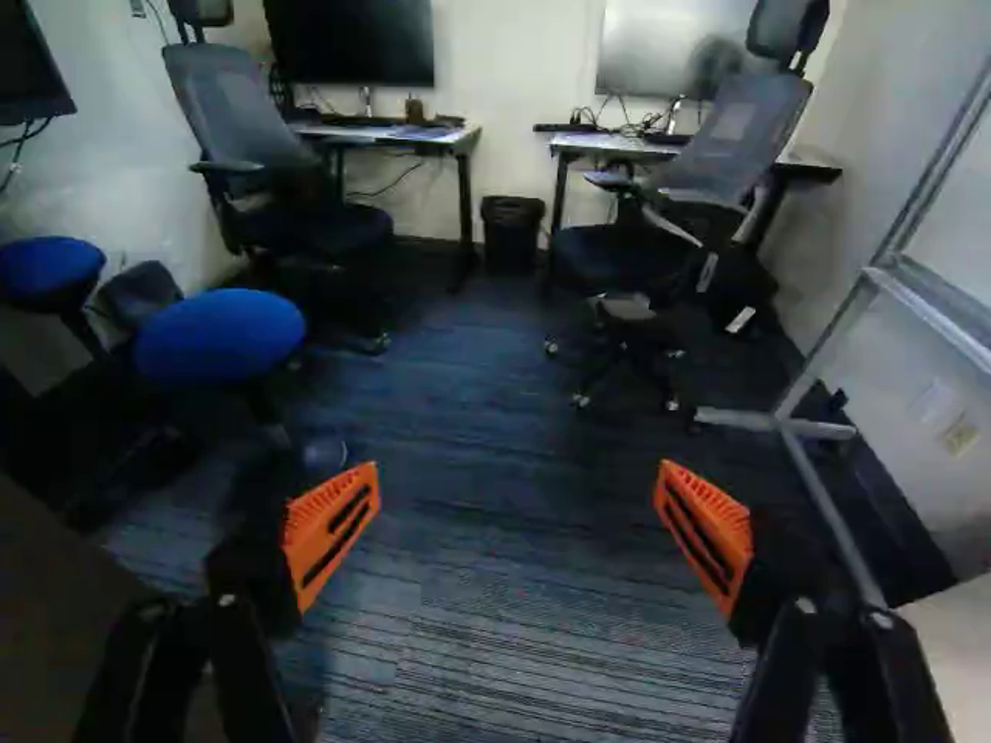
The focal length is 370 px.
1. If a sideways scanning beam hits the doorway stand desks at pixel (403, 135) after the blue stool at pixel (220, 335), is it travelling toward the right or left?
Right.
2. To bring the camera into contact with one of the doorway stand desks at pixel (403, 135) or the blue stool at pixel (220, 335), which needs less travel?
The blue stool.
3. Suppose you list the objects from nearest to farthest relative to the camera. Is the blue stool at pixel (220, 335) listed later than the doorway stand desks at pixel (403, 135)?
No.
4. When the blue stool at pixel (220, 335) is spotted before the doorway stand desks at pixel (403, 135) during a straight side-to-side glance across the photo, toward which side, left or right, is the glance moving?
Right.
